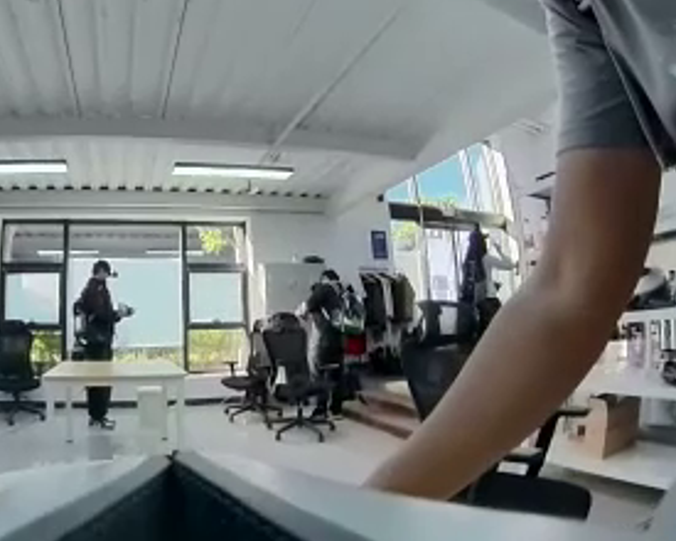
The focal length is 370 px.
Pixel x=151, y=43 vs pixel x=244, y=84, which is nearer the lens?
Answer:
Closer: pixel x=151, y=43
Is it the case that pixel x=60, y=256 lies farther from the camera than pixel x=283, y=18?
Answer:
Yes
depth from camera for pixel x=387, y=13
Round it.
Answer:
It's 8 feet away.
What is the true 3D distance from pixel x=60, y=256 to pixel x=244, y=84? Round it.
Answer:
Around 11 feet.
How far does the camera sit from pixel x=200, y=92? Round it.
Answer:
10 feet or so.
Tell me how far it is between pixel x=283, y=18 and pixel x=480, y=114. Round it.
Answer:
I get 8 feet.
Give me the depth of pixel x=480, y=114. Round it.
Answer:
That's 13 feet.
